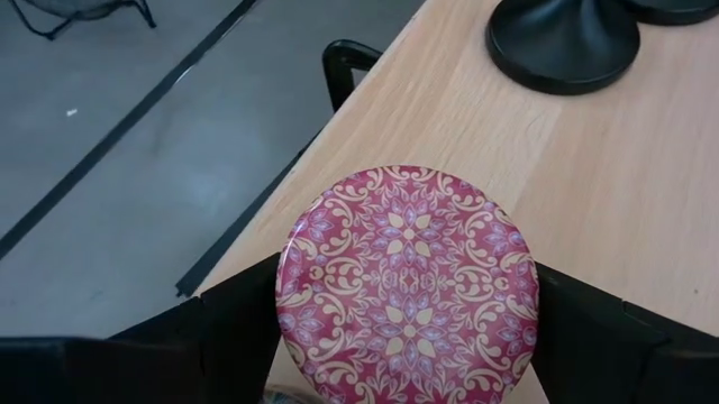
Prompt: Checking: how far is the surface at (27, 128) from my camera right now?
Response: It's 1.57 meters away.

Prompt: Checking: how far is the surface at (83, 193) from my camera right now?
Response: It's 1.41 meters away.

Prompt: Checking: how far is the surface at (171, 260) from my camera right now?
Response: It's 1.26 meters away.

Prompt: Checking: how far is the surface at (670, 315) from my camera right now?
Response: It's 0.12 meters away.

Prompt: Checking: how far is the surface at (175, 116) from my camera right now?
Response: It's 1.54 meters away.

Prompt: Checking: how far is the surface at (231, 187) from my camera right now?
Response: It's 1.37 meters away.

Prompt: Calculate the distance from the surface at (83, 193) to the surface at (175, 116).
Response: Best guess: 0.46 meters.

